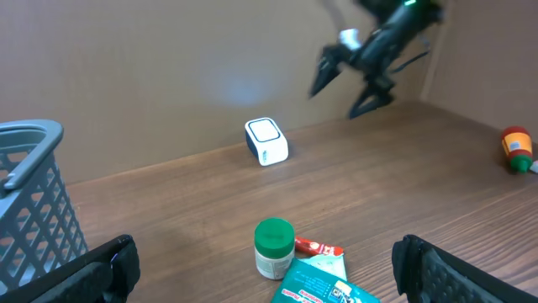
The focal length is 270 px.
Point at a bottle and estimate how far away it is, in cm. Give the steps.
Pixel: (273, 232)
Edge pixels: (274, 218), (274, 279)
Size in the image = 279 - 218 = 61 px
True size ≈ 9.7 cm
Depth = focal length · true size / size in the image = 270 · 9.7 / 61 = 42.9 cm
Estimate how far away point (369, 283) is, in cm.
44.4
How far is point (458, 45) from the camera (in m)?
0.937
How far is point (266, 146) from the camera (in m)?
0.719
